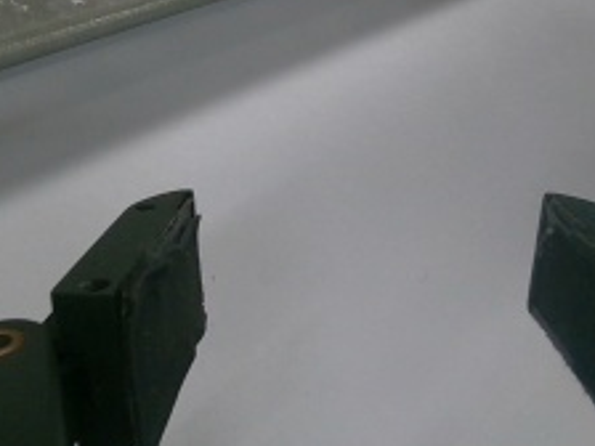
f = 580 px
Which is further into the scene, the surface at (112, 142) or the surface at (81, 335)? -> The surface at (112, 142) is more distant.
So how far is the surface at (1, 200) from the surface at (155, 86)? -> Approximately 7.1 cm.
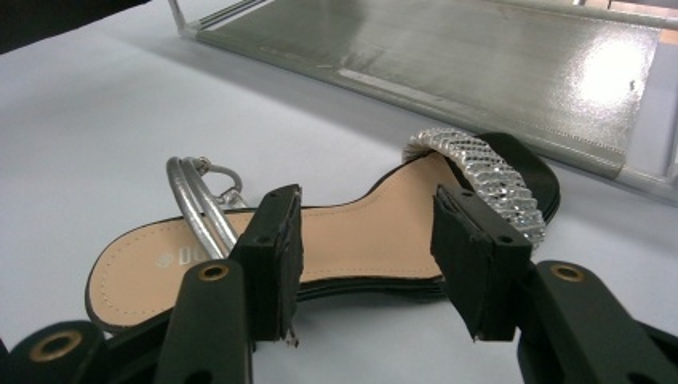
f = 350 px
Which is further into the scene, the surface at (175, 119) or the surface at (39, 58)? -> The surface at (39, 58) is more distant.
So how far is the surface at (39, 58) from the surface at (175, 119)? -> Approximately 25.1 cm.
